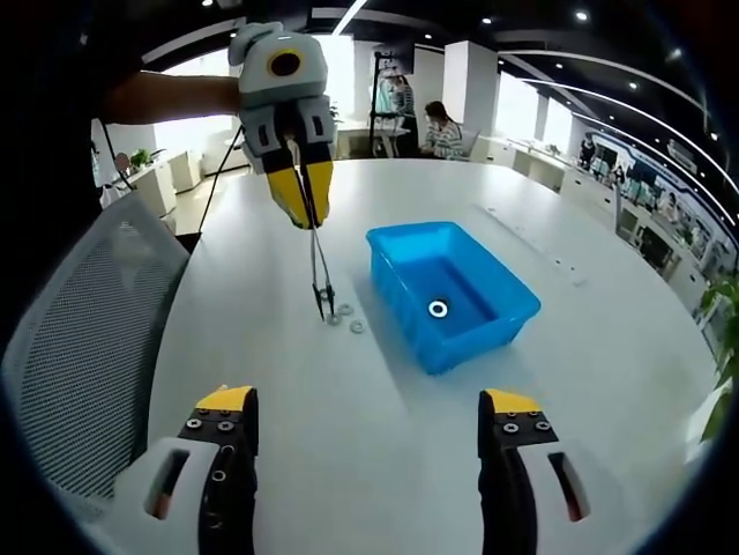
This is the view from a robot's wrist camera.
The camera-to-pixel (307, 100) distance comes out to 16.8 cm.
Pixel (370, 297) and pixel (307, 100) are 21.0 cm apart.
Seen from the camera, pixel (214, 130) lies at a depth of 298.3 cm.
